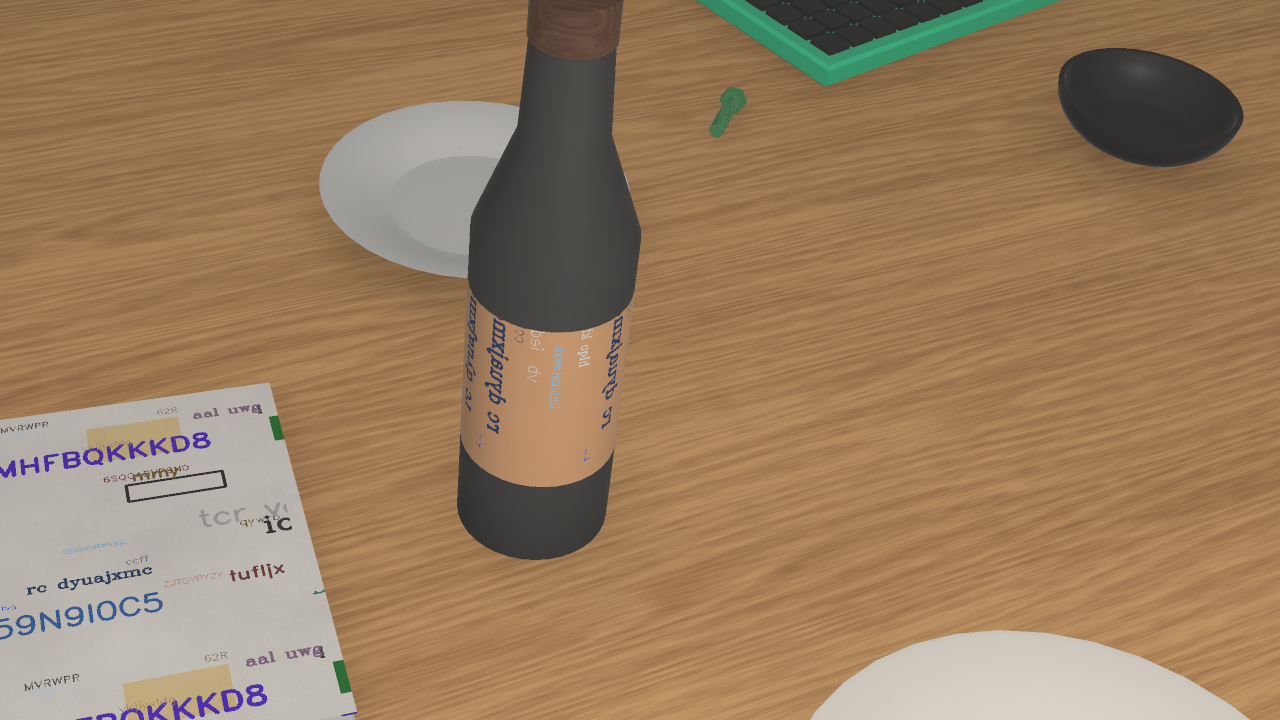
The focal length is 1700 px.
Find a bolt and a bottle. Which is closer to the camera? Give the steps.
Bolt: pixel (727, 110), depth: about 90.9 cm
Bottle: pixel (549, 299), depth: about 57.7 cm
Comparison: 57.7 < 90.9
Closer to the camera: bottle
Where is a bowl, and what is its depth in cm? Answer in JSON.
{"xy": [1147, 106], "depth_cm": 96.6}
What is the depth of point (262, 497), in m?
0.658
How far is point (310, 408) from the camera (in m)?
0.713
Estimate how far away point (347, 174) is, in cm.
82.2
